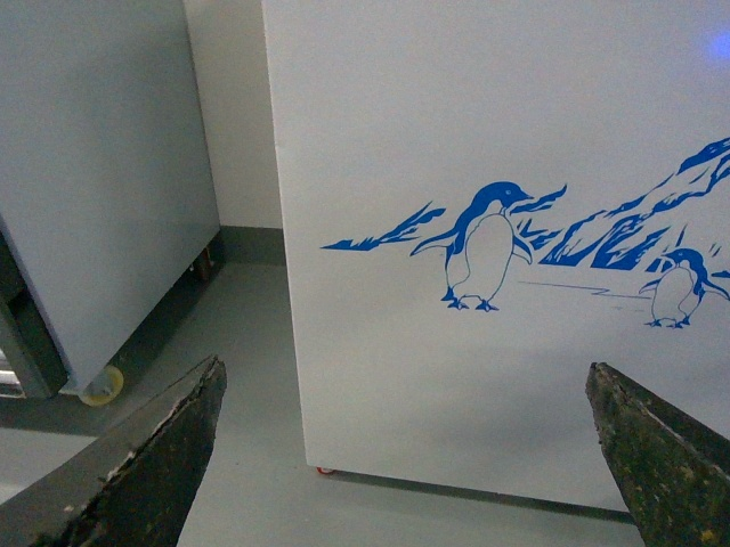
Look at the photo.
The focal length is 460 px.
How far does the spot at pixel column 610, row 238 lie from the point of view of this shot in cm? Number only.
36.5
How far does the spot at pixel column 674, row 206 lie from the point of view of this shot in cm? Number only.
34.5
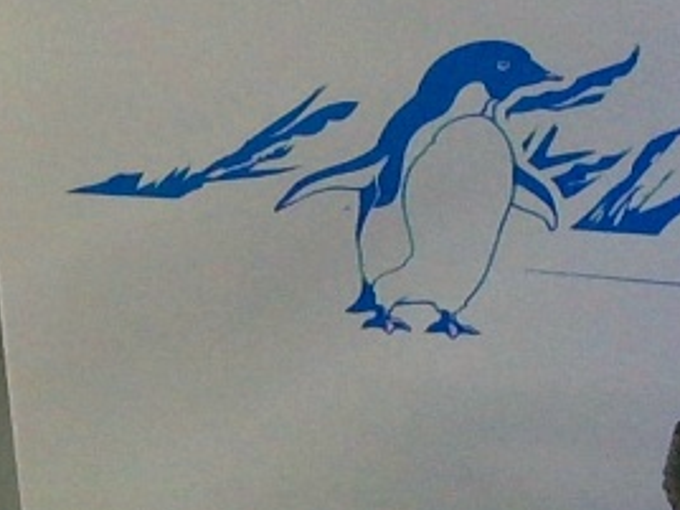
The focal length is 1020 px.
How far does the spot at pixel column 59, row 173 lie from the point of view of this shot in cm? Number only.
38.6
How far does the spot at pixel column 371, row 130 lie from the point of view of this shot in cm? Number only.
37.3
